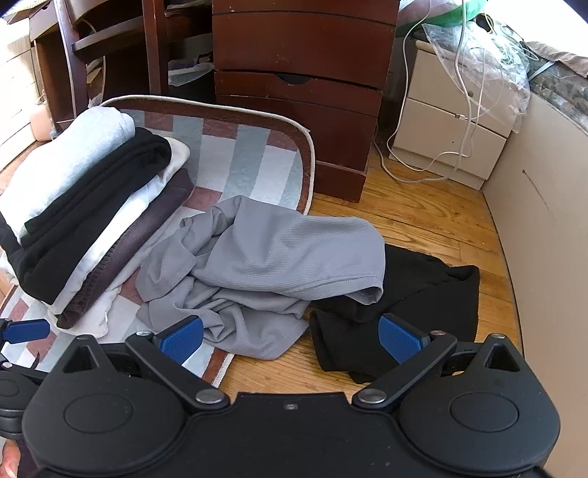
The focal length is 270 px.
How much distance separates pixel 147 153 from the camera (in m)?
0.37

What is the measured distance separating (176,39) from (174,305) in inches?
19.95

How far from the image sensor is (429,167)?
0.68 m

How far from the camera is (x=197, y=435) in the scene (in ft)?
0.14

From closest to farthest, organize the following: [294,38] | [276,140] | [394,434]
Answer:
[394,434] → [294,38] → [276,140]

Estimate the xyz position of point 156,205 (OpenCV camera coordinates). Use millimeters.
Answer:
(-231, -86, 434)

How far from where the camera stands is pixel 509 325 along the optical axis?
15.38 inches

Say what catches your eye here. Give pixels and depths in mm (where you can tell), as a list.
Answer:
- loose cable (419, 170)
- white cabinet (452, 128): 564 mm
- black garment (411, 294): 351 mm
- dark dresser (301, 92): 432 mm

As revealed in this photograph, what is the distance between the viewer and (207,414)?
5.0 centimetres

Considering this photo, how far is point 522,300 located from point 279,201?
552 mm

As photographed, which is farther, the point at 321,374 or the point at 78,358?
the point at 321,374

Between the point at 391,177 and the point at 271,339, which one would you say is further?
the point at 391,177

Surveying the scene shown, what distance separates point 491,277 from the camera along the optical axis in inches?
18.26

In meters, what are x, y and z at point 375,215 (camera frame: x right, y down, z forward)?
(0.179, -0.082, 0.548)

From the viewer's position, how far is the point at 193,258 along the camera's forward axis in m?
0.38

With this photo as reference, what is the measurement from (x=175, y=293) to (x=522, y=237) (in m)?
0.69

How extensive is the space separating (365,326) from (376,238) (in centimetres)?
14.3

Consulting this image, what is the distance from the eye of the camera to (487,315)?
0.41m
